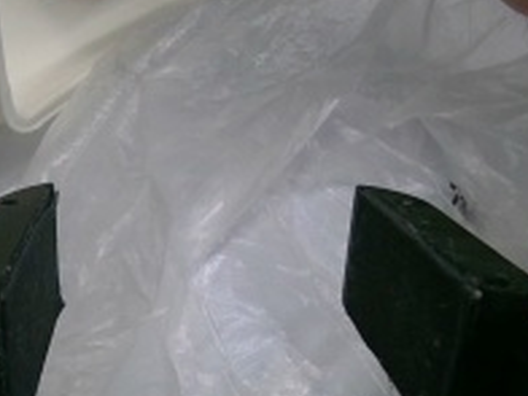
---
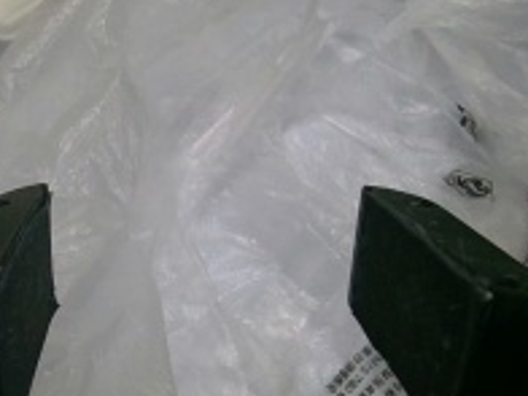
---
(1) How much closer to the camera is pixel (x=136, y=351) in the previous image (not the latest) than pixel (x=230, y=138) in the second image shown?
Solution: 3.8 cm
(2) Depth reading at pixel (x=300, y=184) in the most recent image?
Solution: 23.1 cm
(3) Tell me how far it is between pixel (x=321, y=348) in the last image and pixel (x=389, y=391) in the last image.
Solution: 2.5 cm
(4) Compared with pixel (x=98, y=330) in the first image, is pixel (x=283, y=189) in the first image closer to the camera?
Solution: No
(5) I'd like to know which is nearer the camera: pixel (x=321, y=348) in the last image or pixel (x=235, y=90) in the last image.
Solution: Pixel (x=321, y=348) in the last image
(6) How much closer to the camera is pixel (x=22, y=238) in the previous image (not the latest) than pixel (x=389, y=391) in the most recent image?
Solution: 11.6 cm
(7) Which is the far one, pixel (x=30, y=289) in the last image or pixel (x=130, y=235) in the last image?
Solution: Pixel (x=130, y=235) in the last image
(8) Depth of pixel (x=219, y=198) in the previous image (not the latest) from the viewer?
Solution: 23.2 cm
